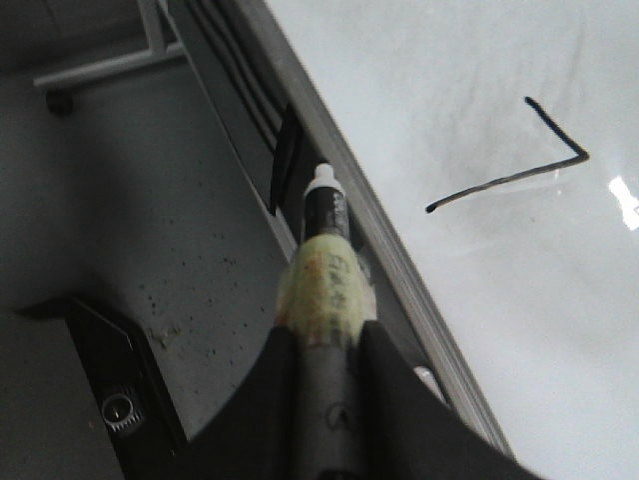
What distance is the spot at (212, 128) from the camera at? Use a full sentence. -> In camera coordinates, the spot at (212, 128) has a depth of 121.4cm.
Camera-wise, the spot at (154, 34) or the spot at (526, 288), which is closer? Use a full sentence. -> Of the spot at (526, 288) and the spot at (154, 34), the one nearer the lens is the spot at (526, 288).
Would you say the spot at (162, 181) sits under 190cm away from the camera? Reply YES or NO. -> YES.
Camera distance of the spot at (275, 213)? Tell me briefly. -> The depth of the spot at (275, 213) is 68.2cm.
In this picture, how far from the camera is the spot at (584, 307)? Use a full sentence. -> Looking through the camera, the spot at (584, 307) is about 23.3cm away.
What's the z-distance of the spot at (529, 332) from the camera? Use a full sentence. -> From the viewpoint of this photo, the spot at (529, 332) is 24.9cm away.
